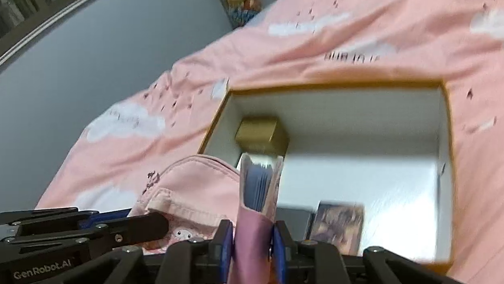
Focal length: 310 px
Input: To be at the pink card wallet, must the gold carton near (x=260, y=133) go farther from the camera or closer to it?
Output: Closer.
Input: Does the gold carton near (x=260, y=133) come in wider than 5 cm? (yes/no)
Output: Yes.
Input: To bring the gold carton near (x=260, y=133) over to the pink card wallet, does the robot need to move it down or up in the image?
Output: Down.
